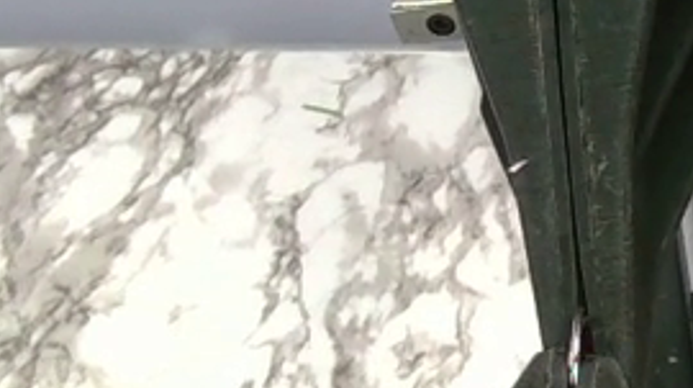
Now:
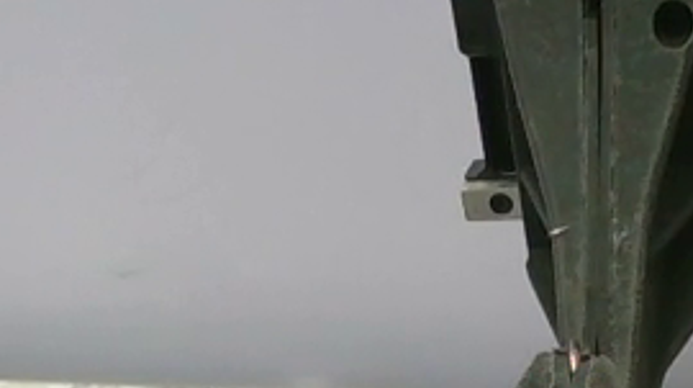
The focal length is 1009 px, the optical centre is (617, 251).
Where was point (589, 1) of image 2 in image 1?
moved
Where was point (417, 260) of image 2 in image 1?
out of view
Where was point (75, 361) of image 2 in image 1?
out of view
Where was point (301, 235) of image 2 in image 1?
out of view
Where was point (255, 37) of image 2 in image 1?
out of view
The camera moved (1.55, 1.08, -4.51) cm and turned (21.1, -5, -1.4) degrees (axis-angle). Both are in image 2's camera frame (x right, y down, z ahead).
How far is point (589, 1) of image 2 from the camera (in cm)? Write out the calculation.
Match in image 1: it moved, so can't triangulate
Depth by eye ~ 19.8 cm
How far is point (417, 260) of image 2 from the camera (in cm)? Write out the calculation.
Match in image 1: out of view, so can't triangulate
Depth by eye ~ 80.5 cm
